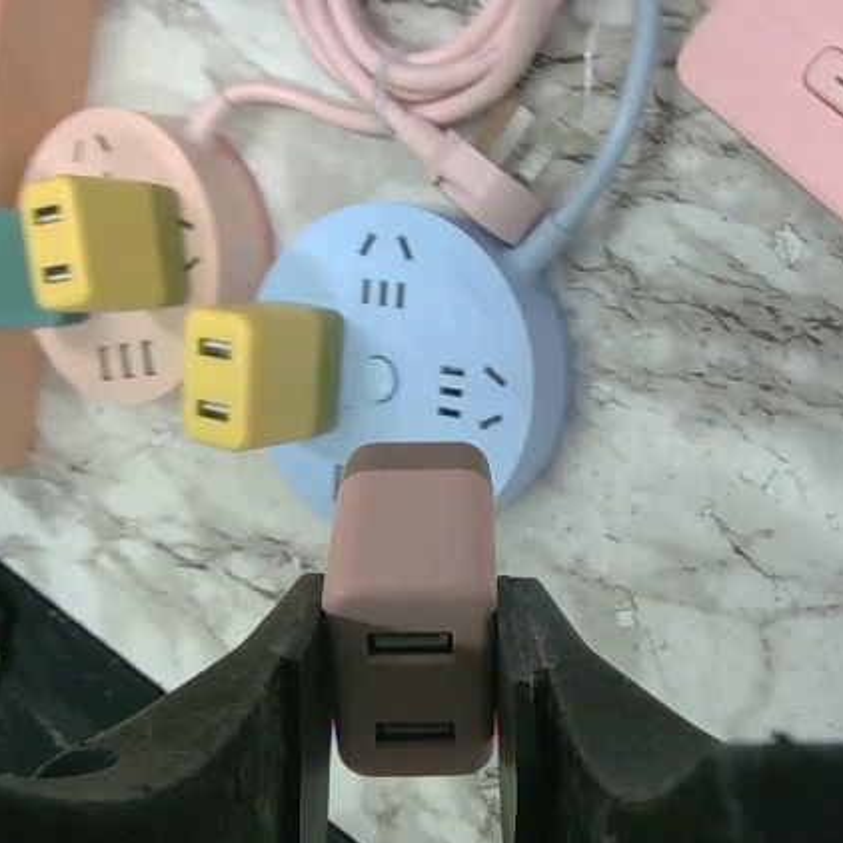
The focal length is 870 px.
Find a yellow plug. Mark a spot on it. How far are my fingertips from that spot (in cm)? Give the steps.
Where the fingertips would meet: pixel (421, 592), depth ≈ 14.9 cm
Yellow plug: pixel (264, 348), depth ≈ 24.4 cm
Ahead = object depth - fingertip depth = 24.4 - 14.9 = 9.5 cm
Right of the fingertips ≈ -4.9 cm
Down from the fingertips ≈ -5.7 cm
Distance = √(ahead² + right² + down²) = √(9.5² + (-4.9)² + (-5.7)²) = 12.1 cm
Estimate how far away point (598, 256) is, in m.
0.262
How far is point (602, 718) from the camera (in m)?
0.084
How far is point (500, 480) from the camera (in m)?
0.259
